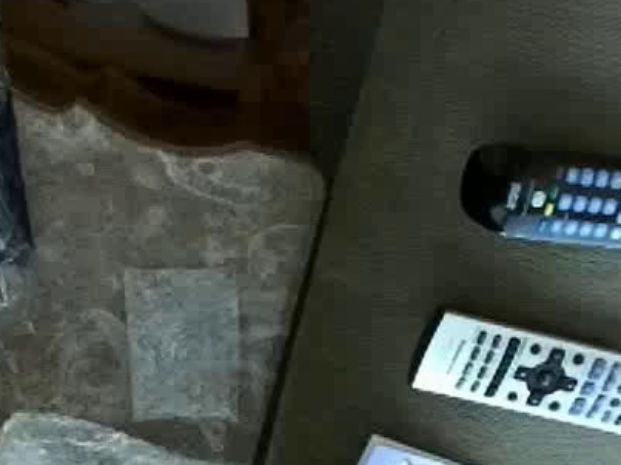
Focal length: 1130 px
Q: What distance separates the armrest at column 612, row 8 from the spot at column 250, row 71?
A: 15.2 in
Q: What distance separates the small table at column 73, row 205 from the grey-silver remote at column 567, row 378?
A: 13.6 in
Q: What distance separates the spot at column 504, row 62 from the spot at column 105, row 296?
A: 13.0 in
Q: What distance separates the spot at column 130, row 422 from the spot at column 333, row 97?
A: 17.1 in
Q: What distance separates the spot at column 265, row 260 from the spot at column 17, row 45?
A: 9.0 in
